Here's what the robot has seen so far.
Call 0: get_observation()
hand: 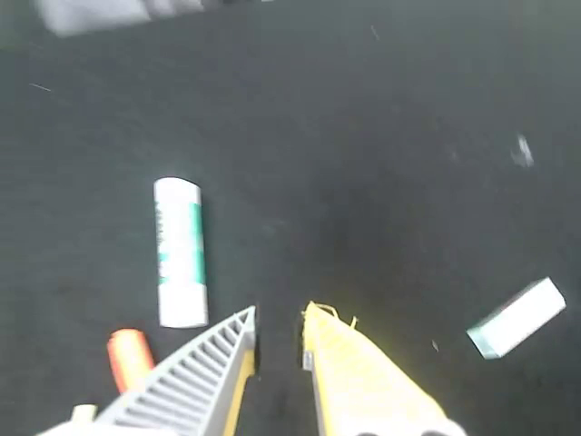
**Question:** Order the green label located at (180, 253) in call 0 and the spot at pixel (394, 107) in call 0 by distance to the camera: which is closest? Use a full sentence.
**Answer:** Comparing the green label located at (180, 253) in call 0 with the spot at pixel (394, 107) in call 0, the nearer to the camera is the green label located at (180, 253) in call 0.

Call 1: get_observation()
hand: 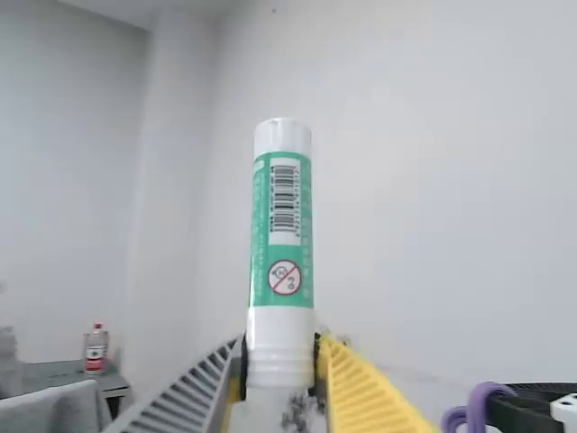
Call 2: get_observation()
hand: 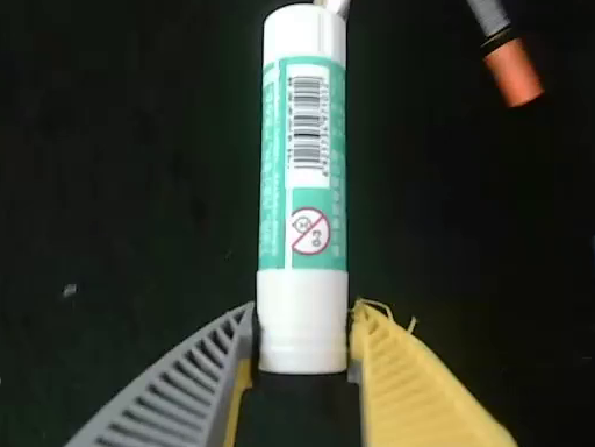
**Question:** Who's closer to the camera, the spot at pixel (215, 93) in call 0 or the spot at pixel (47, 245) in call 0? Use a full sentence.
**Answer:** Measured from the camera, the closer of the spot at pixel (215, 93) in call 0 and the spot at pixel (47, 245) in call 0 is the spot at pixel (47, 245) in call 0.

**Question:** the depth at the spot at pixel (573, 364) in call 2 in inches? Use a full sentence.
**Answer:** The spot at pixel (573, 364) in call 2 has a depth from the camera of 8.9 inches.

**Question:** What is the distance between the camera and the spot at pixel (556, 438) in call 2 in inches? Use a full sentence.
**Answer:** The distance between the lens and the spot at pixel (556, 438) in call 2 is 8.9 inches.

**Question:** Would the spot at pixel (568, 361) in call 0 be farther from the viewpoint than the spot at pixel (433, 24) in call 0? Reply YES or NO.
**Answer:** NO

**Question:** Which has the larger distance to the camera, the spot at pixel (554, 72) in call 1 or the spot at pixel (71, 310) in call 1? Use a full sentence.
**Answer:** Of the spot at pixel (554, 72) in call 1 and the spot at pixel (71, 310) in call 1, the more remote from the camera is the spot at pixel (71, 310) in call 1.

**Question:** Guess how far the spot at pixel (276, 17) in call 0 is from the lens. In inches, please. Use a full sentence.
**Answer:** The depth of the spot at pixel (276, 17) in call 0 is 11.1 inches.

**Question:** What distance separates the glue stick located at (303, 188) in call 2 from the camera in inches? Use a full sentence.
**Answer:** The z-distance from the camera to the glue stick located at (303, 188) in call 2 is 5.2 inches.

